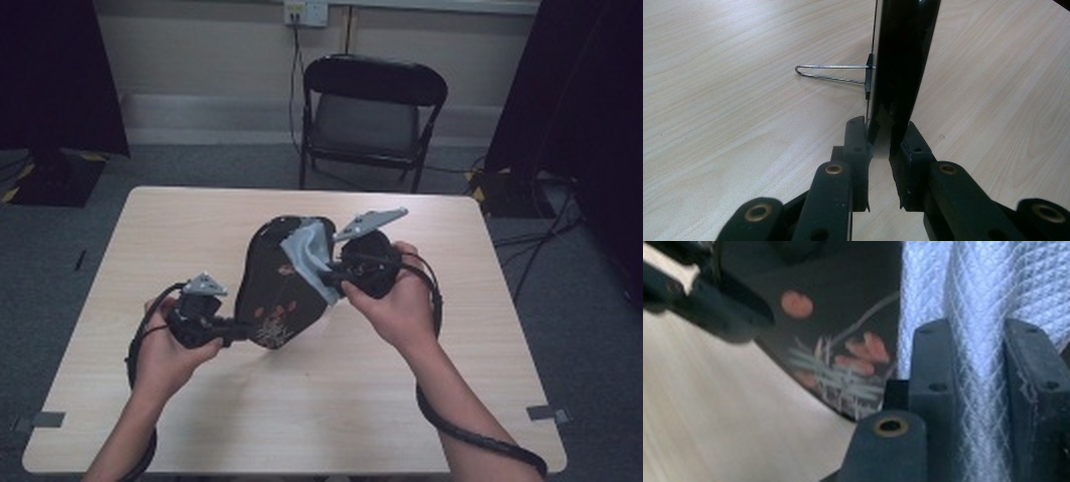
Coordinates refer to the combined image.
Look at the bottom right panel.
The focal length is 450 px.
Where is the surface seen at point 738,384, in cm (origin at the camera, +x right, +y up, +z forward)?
(-7.9, -1.5, 32.6)

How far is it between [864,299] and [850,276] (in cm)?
1.4

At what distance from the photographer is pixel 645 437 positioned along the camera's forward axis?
320 mm

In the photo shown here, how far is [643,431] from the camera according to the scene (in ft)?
1.057

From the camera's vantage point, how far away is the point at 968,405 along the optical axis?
85 millimetres

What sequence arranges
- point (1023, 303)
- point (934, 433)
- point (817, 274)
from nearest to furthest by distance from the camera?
point (934, 433)
point (1023, 303)
point (817, 274)

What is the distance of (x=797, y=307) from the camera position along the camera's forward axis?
0.705 ft

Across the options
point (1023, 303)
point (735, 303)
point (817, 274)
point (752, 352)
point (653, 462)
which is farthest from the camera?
point (752, 352)

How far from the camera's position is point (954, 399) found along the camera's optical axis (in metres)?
0.076

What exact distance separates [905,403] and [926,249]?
46 mm

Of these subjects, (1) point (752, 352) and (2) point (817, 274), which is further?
(1) point (752, 352)

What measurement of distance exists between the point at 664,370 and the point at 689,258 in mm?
138

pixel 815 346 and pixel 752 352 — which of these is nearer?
pixel 815 346

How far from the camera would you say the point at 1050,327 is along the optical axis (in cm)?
9.8

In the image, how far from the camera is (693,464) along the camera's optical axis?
30.7 centimetres

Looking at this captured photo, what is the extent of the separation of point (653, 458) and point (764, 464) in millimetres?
71

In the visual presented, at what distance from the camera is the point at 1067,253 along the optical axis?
0.303 feet

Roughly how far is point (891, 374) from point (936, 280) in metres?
0.138

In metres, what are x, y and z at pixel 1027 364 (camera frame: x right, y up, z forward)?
(0.030, -0.001, 0.075)

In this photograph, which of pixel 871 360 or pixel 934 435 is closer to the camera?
pixel 934 435

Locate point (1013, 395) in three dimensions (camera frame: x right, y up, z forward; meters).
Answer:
(0.029, -0.006, 0.080)

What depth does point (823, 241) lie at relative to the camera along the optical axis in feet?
0.587

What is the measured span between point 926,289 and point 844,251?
8.2cm
